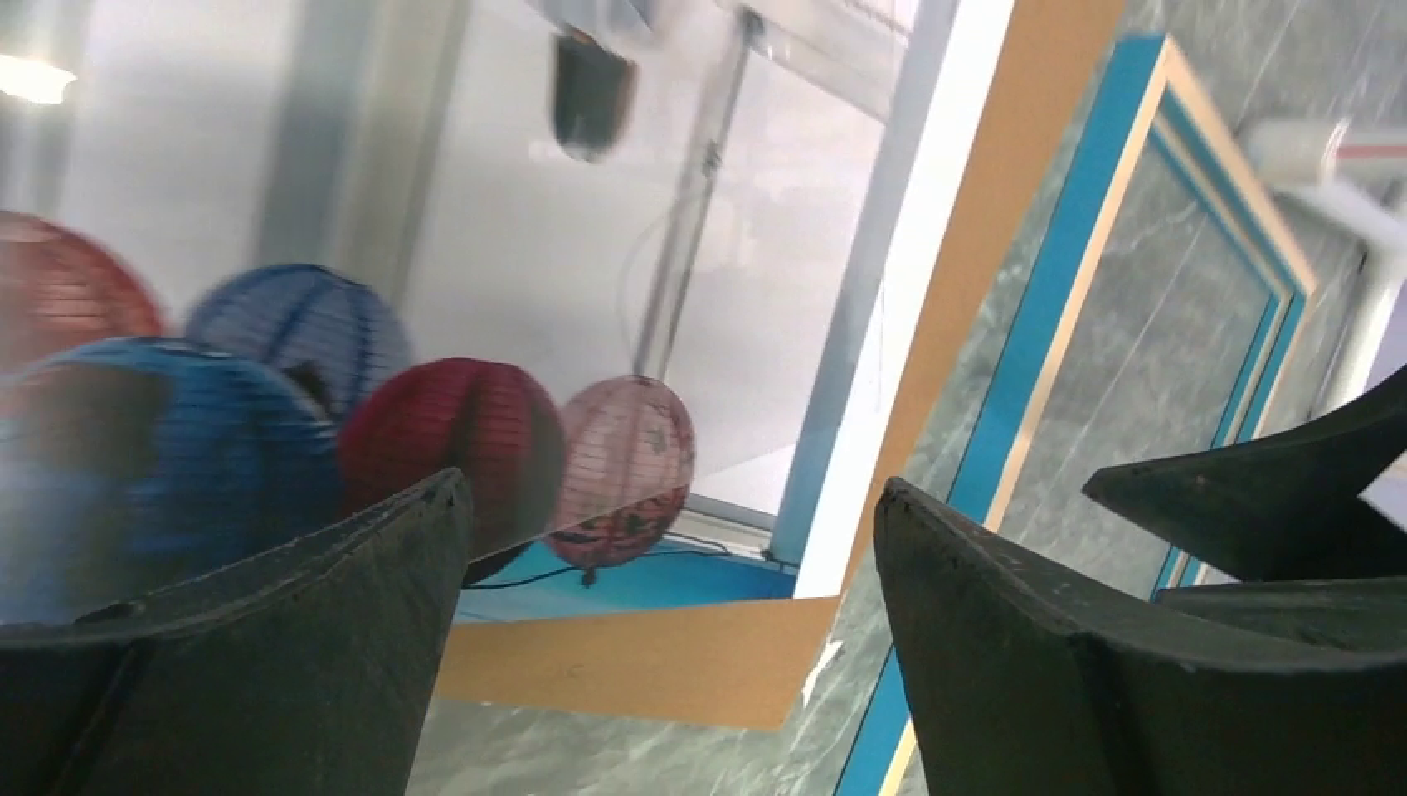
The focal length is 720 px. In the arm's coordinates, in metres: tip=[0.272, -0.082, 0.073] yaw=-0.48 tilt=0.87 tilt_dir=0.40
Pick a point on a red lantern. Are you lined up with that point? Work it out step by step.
Red lantern: pixel (462, 413)
Where the gripper would land if it went straight down: (547, 420)
Error right in the picture ≈ -0.023 m
Error up in the picture ≈ 0.006 m
Picture right, in the arm's axes = (cos(yaw), sin(yaw)) = (cos(-0.48), sin(-0.48)) = (0.887, -0.462)
Picture up, in the arm's axes = (-sin(yaw), cos(yaw)) = (0.462, 0.887)
Move = error right × picture right + error up × picture up = -0.023 × (0.887, -0.462) + 0.006 × (0.462, 0.887) = (-0.018, 0.016) m
Target = tip + move = (0.272, -0.082) + (-0.018, 0.016) = (0.254, -0.066) m
Distance to move = √((-0.018)² + 0.016²) = 0.024 m
Lined up (within 0.02 m)? 0.024 ≥ 0.02, so no
